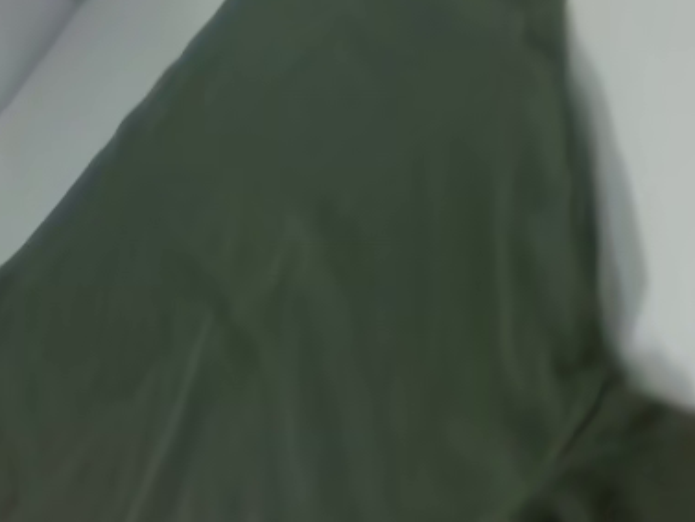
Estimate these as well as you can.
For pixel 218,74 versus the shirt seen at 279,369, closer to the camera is the shirt seen at 279,369.
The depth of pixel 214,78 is 0.658m.
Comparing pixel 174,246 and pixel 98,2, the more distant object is pixel 98,2.
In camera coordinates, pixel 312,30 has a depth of 0.568m.
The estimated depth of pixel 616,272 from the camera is 0.316m.
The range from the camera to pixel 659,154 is 0.324m.
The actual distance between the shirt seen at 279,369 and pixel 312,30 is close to 0.208m.
